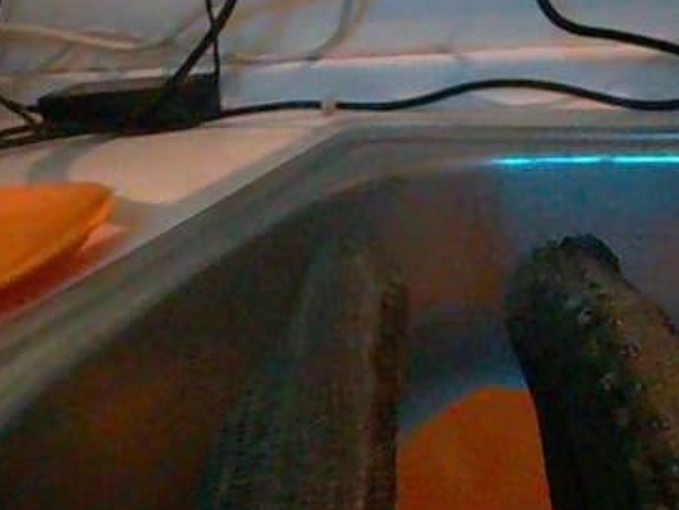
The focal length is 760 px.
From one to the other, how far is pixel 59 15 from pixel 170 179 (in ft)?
0.91

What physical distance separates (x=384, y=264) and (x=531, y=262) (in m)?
0.02

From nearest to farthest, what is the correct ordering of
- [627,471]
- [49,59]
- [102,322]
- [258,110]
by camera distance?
[627,471], [102,322], [258,110], [49,59]

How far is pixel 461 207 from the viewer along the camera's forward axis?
41.3cm

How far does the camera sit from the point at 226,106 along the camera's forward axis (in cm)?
57.6

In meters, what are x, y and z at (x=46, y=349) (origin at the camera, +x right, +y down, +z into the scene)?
(-0.100, 0.032, 0.268)

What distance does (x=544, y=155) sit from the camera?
0.40 m

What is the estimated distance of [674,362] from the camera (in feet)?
0.22

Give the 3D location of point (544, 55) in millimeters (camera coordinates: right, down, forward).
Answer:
(131, -127, 463)

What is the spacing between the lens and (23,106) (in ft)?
2.16

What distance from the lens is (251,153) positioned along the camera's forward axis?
472 mm

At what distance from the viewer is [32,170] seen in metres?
0.51

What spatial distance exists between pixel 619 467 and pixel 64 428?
22.8 centimetres

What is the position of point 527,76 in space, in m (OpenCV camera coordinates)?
(0.121, -0.115, 0.469)

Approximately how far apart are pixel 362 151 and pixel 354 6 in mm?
137

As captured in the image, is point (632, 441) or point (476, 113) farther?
point (476, 113)

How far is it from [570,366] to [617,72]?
0.41 meters

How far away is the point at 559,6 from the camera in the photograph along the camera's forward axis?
44.8cm

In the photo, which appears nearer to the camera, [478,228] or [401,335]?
[401,335]

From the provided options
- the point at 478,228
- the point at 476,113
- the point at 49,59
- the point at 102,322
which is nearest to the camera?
the point at 102,322

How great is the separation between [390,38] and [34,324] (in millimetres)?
329

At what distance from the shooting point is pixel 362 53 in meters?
0.53

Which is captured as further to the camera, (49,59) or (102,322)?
(49,59)
